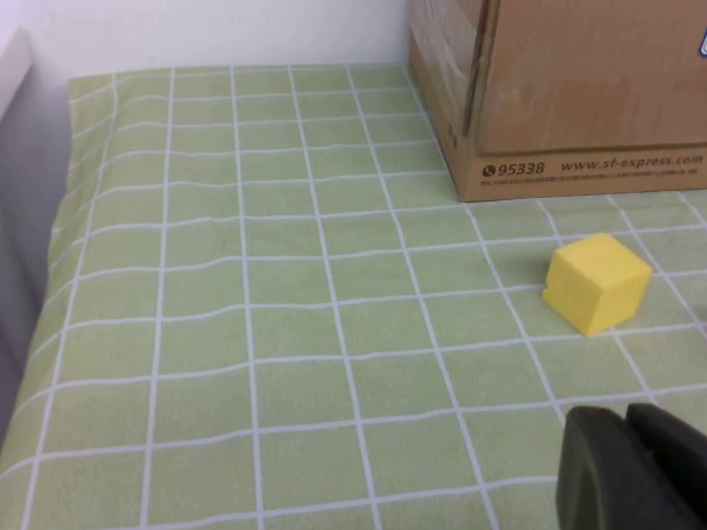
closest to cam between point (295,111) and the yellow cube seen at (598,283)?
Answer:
The yellow cube seen at (598,283).
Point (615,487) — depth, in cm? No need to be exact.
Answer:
8 centimetres.
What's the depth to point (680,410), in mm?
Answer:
345 millimetres.
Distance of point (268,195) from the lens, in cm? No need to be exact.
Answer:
47 centimetres.
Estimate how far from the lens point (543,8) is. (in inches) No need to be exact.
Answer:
15 inches.
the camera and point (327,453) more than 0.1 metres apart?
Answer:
Yes.
